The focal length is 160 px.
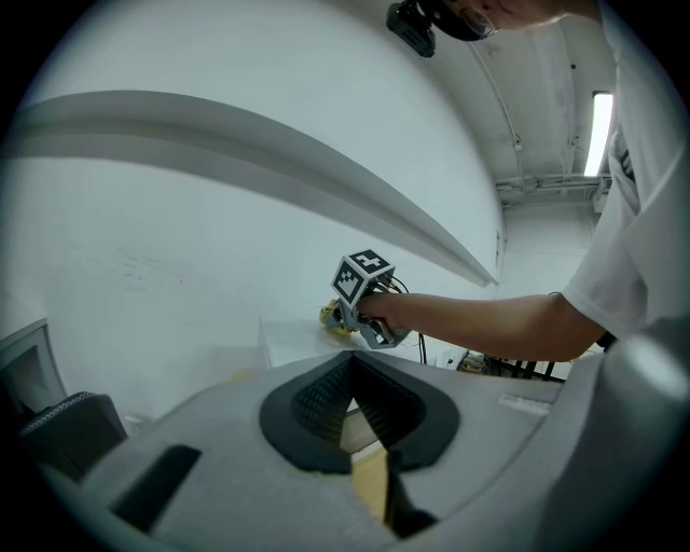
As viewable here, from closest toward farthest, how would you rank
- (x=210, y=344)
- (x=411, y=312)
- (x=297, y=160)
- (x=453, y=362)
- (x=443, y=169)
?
1. (x=411, y=312)
2. (x=210, y=344)
3. (x=297, y=160)
4. (x=443, y=169)
5. (x=453, y=362)

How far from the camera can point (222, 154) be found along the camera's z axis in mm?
380

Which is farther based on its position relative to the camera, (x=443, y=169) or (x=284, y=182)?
(x=443, y=169)

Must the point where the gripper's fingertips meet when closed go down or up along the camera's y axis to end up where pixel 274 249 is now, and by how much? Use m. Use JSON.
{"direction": "up", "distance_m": 0.138}

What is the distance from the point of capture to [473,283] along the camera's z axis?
171.8 centimetres

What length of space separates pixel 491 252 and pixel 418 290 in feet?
5.109

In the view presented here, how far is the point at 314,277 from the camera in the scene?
598 mm

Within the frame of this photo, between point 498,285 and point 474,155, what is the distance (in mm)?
2386

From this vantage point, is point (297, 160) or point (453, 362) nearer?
point (297, 160)

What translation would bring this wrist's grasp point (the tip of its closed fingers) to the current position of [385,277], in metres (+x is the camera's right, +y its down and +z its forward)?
(0.054, -0.049, 0.148)

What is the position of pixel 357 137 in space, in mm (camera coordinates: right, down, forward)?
(35, -475, 462)

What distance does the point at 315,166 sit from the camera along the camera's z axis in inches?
20.52

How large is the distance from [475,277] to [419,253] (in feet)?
4.673

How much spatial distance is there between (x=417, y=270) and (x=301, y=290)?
724 mm

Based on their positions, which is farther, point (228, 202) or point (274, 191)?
point (274, 191)

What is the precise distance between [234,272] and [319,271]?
0.966 ft

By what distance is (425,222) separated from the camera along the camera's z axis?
82.0 centimetres

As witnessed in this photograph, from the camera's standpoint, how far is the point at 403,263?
2.899 feet

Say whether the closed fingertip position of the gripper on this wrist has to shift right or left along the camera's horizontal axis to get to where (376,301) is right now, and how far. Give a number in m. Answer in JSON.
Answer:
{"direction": "right", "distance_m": 0.041}

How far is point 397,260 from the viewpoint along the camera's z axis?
0.851 m

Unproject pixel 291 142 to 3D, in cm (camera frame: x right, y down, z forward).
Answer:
(-17.1, -40.7, 40.6)

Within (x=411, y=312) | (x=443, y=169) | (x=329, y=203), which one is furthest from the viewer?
(x=443, y=169)

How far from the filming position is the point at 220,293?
0.426 metres

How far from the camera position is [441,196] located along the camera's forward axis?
2.635 feet

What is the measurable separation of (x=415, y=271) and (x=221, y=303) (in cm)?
97.1

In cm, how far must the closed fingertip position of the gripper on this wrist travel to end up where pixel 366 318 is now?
17.2

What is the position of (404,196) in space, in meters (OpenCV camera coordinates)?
(0.240, -0.326, 0.619)
